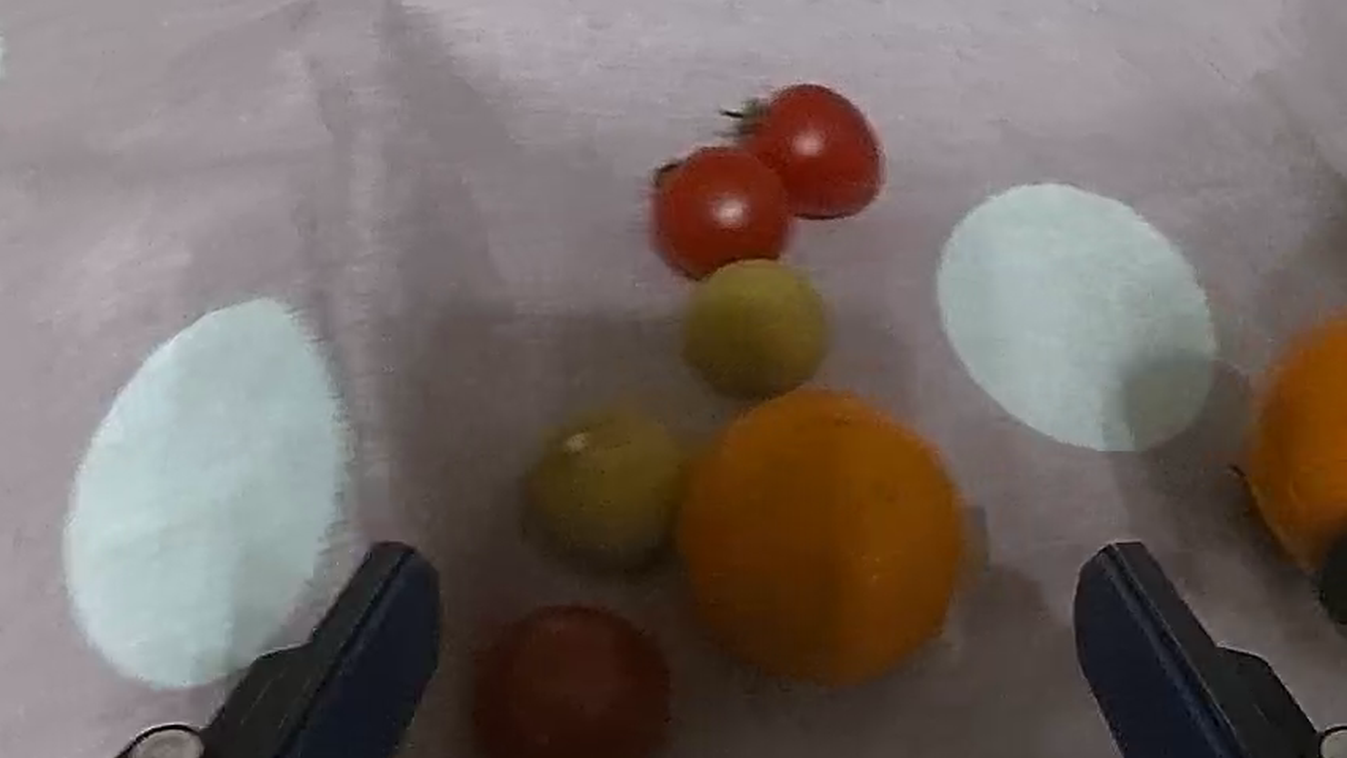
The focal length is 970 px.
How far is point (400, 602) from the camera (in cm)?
10.0
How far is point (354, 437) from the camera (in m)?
0.141
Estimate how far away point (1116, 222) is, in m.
0.227
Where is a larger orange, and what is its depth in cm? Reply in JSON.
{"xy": [816, 513], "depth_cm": 13.5}
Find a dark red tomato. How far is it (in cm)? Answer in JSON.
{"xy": [571, 706], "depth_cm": 12.9}
